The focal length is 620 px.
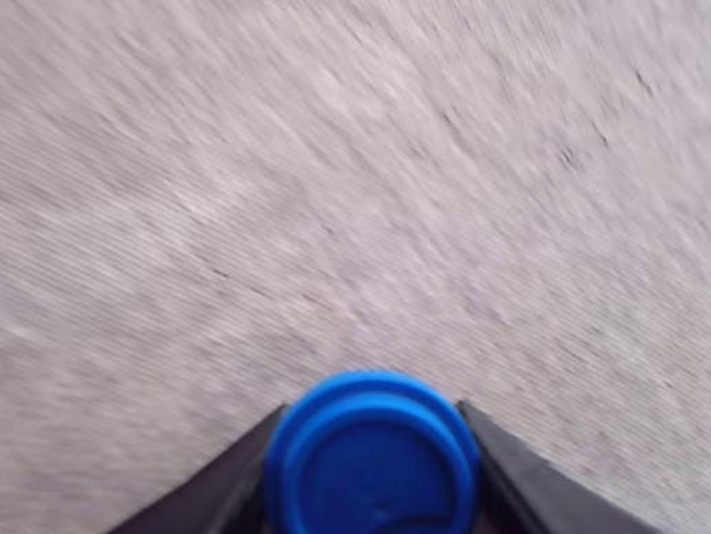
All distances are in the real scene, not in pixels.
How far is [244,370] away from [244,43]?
0.084 metres

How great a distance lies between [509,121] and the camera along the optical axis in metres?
0.172

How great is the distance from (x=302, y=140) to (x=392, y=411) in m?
0.089

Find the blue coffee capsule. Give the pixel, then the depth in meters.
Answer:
(372, 482), 0.097 meters

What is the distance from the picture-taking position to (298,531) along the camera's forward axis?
0.095m

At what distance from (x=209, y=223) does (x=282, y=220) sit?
19 millimetres

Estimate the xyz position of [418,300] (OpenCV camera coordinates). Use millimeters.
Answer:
(17, 9, 172)

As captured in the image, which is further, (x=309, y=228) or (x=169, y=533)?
(x=309, y=228)

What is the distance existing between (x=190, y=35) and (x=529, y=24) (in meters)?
0.089

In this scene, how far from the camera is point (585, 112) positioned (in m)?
0.176

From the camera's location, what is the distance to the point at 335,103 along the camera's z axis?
16.4 centimetres

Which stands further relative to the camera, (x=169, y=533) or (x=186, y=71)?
(x=186, y=71)

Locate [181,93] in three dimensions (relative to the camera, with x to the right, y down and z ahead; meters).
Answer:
(-0.044, -0.044, 0.158)

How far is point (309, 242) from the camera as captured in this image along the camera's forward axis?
16.5 cm

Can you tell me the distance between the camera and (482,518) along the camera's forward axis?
105mm

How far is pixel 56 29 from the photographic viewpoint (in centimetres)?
15.1

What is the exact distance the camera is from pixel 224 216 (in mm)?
161
